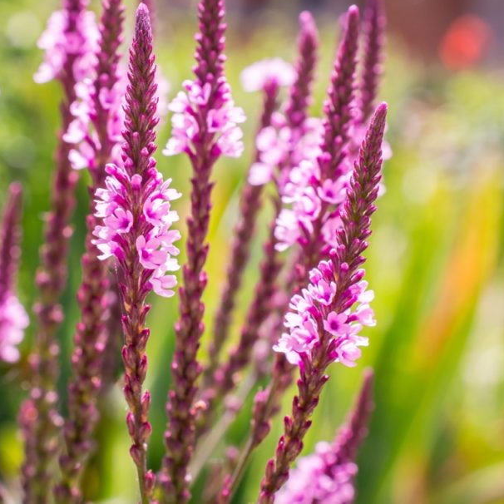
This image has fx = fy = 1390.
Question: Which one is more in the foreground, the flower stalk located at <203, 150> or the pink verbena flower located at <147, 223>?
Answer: pink verbena flower

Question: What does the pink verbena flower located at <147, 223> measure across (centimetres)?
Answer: 1.9

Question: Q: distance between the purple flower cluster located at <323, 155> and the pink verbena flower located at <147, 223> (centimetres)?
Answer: 5.8

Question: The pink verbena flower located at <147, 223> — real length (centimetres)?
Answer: 2.7

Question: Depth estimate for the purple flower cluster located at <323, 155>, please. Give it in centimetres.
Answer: 30.3

